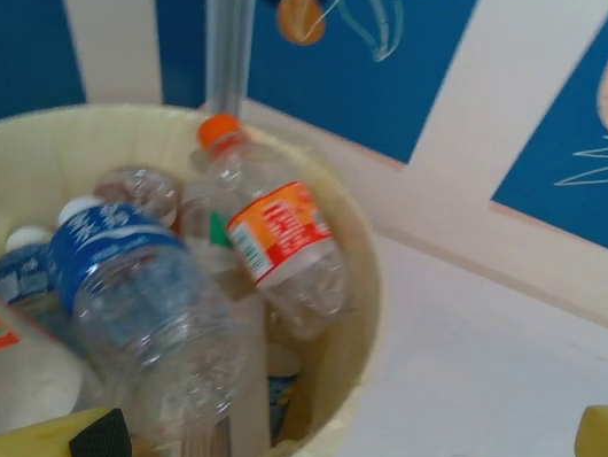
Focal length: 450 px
<question>how much left or right till im lined up with the bin at (364, 287)
Use centimetres.</question>
<answer>0.9 cm to the right</answer>
<question>Relative to the gripper, how far over to the left or right is the plastic bottles at (148, 296), in centimetres?</question>
<answer>9.5 cm to the left</answer>
<question>Estimate how far from the lens the bin at (364, 287) is. Use centimetres.</question>
<answer>26.5 cm</answer>
